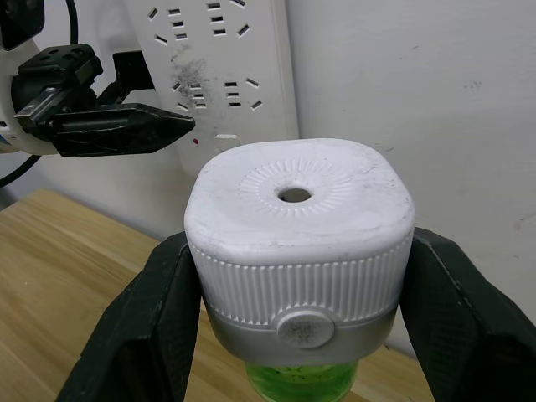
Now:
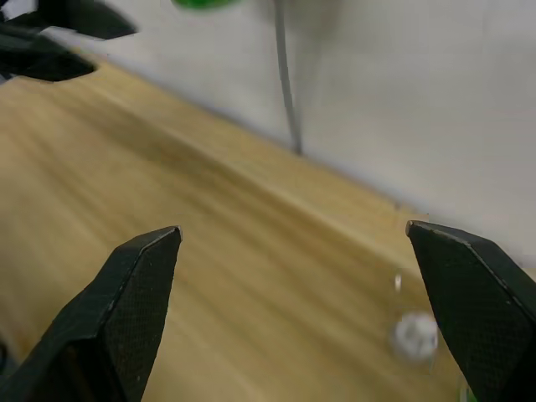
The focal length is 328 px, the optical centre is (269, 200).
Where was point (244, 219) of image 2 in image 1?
[212, 359]
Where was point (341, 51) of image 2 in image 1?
hidden
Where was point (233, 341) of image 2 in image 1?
out of view
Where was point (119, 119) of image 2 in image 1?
[85, 260]
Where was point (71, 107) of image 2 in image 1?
[35, 249]
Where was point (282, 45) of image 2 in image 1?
hidden
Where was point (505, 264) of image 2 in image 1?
on the gripper
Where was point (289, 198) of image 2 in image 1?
hidden
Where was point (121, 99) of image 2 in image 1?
[86, 238]
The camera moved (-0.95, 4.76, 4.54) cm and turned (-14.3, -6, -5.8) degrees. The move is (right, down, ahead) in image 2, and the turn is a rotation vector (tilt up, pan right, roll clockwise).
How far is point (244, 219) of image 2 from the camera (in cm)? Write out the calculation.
Same point in image 1: (212, 359)
Lens distortion: small
Without the rotation = (212, 359) rotated by (14.3, 6, 5.8) degrees = (240, 262)
Disparity in y = 262 − 219 = 43 px
Pixels from centre = 262 − 200 = 62 px
Depth = (focal length × move down − pixels from centre × move ahead) ÷ disparity = (328 × 4.76 − 62 × 4.54) ÷ 43 = (1561.28 − 281.48) ÷ 43 = 1279.8 ÷ 43 = 29.8 cm
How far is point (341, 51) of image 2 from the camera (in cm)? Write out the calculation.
Same point in image 1: hidden, so can't triangulate
Estimated depth ≈ 23.1 cm
